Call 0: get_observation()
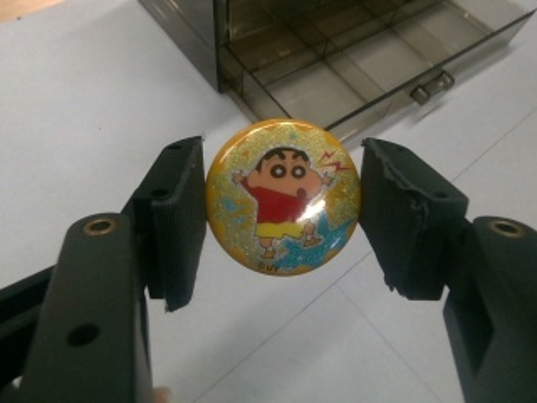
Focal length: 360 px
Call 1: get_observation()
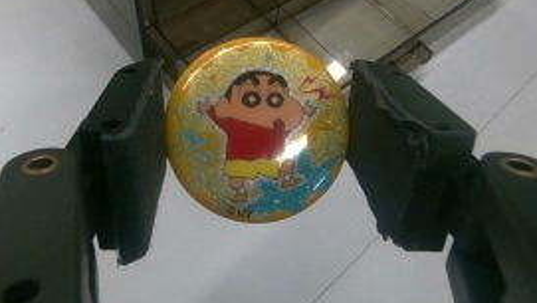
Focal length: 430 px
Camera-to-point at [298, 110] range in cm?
10.6cm
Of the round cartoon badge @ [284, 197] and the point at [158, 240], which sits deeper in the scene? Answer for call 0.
the round cartoon badge @ [284, 197]
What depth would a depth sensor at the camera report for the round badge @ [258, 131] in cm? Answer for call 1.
10.4cm
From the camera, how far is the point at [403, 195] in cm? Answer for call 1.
8.9cm
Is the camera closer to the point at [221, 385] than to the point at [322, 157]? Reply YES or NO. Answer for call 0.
NO
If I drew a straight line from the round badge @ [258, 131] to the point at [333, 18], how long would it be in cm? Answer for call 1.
19.3cm
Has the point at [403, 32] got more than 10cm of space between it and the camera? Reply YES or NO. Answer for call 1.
YES
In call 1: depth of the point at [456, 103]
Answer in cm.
25.7cm
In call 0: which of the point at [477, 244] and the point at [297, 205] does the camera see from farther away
the point at [297, 205]
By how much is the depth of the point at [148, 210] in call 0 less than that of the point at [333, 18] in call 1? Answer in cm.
19.5cm
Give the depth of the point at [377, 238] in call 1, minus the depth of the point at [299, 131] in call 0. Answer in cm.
10.7cm
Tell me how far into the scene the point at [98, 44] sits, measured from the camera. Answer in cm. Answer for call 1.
24.2cm
